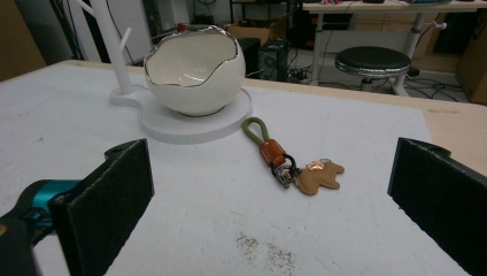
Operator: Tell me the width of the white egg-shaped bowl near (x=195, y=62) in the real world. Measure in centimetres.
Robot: Looks like 12.5 cm.
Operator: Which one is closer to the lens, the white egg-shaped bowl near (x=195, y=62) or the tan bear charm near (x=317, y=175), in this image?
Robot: The nearer one is the tan bear charm.
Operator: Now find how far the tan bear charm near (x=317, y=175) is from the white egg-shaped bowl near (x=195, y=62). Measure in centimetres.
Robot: I'd say 25.4 cm.
